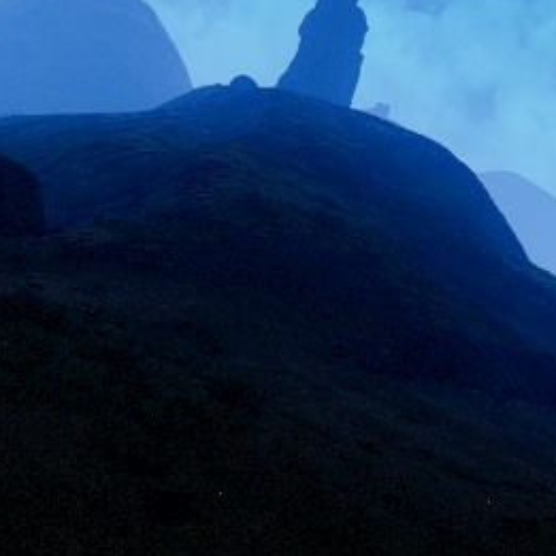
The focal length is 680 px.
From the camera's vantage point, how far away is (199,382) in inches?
565

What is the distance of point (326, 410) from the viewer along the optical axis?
54.0ft

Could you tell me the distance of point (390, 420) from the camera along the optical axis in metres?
18.2

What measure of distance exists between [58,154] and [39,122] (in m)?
18.6

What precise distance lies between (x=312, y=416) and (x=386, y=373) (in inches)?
522

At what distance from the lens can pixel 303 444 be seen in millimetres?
12207

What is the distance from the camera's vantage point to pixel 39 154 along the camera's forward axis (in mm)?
58711

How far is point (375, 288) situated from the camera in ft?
111

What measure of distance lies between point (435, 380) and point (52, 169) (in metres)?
36.7

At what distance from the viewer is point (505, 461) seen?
719 inches

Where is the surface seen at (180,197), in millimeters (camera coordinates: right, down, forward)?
(-5428, -4507, 37873)

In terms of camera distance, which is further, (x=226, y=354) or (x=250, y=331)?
(x=250, y=331)

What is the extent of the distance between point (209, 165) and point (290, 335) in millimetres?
23805

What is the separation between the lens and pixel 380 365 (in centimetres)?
2785

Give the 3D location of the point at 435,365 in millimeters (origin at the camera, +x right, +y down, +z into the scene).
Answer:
(6904, 3707, 30755)

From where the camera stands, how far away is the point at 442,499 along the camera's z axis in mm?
11682

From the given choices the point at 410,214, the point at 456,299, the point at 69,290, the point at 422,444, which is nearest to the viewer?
the point at 422,444

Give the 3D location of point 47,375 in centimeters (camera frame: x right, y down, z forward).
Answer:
(-326, 134, 1023)

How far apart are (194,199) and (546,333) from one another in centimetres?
3102

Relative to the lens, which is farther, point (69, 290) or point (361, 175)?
point (361, 175)

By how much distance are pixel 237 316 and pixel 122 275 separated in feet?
15.0

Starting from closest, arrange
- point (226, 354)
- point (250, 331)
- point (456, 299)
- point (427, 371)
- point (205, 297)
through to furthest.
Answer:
point (226, 354)
point (250, 331)
point (205, 297)
point (427, 371)
point (456, 299)

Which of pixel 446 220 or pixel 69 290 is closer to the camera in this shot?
pixel 69 290
